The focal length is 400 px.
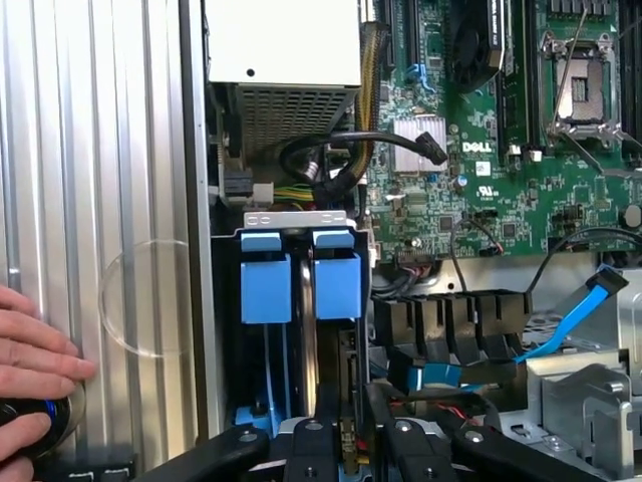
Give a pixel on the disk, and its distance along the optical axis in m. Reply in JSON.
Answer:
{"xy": [337, 289], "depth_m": 0.173}

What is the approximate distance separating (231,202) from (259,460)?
0.431 ft

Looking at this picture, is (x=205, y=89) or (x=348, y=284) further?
(x=348, y=284)

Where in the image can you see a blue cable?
(576, 311)

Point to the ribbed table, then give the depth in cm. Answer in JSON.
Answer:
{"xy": [111, 150], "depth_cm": 30.7}

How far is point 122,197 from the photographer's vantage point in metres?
0.309

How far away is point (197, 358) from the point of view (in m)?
0.151

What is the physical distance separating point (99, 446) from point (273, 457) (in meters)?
0.289

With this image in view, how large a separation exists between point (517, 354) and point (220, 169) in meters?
0.214

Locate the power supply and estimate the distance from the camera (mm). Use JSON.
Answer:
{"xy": [284, 41], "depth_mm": 158}

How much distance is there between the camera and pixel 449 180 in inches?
12.90

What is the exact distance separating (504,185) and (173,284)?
0.944 feet

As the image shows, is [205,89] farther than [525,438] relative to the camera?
No

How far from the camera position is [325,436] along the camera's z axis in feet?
0.307

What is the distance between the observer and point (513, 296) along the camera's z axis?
25.6 centimetres

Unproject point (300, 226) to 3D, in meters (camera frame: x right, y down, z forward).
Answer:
(-0.008, -0.008, 0.169)

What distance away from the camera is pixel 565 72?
0.311 m

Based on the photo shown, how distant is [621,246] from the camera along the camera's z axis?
0.357 m

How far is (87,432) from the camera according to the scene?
0.304m

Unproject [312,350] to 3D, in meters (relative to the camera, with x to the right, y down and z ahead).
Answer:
(-0.003, 0.047, 0.178)

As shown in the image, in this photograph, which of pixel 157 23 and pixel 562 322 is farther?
pixel 157 23
